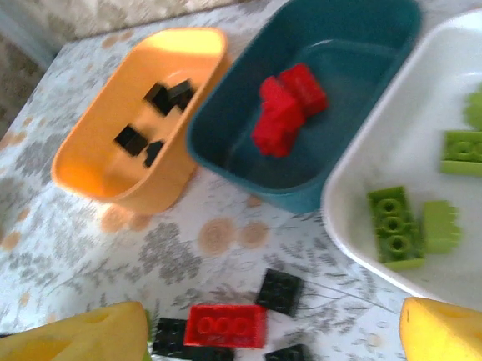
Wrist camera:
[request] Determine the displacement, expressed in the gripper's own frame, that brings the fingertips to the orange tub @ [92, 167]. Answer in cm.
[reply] Left: 22.6 centimeters, then down: 7.4 centimeters, then forward: 32.2 centimeters.
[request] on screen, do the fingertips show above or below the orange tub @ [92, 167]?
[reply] Below.
